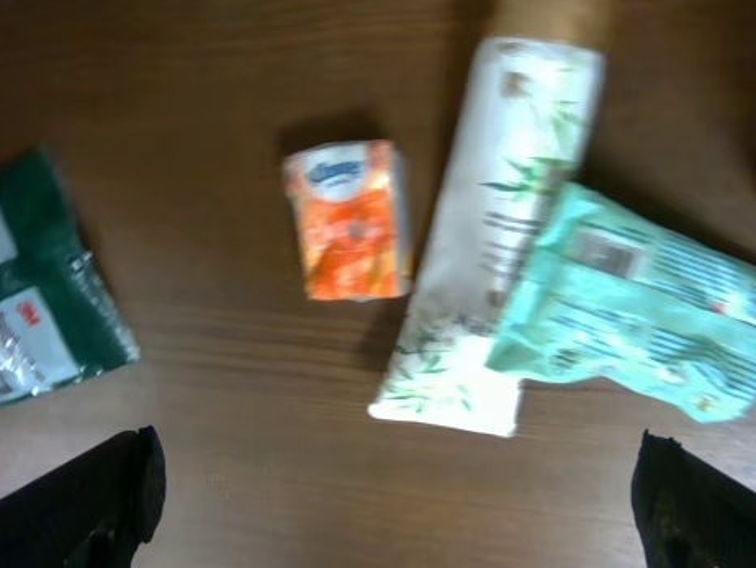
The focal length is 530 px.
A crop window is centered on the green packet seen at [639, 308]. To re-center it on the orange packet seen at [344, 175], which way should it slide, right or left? left
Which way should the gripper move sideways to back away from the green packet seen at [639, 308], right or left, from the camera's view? left
